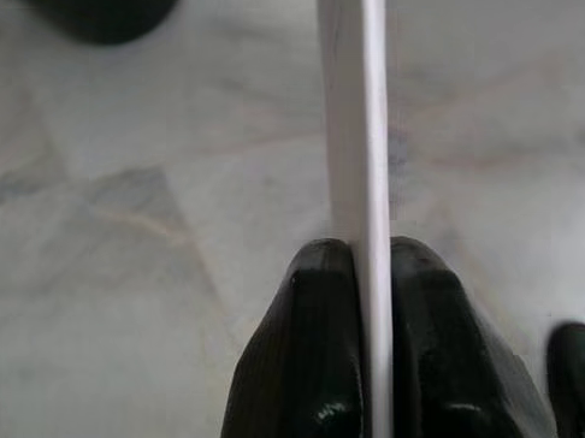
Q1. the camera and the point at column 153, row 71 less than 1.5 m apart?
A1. yes

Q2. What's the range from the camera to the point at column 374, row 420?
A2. About 0.067 m.

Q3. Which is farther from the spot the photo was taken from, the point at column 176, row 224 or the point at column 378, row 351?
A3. The point at column 176, row 224 is deeper.

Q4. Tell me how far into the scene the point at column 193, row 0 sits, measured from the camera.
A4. Its depth is about 0.810 m.

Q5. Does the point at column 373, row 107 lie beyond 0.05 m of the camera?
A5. yes

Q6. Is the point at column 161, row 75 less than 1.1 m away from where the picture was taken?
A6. yes

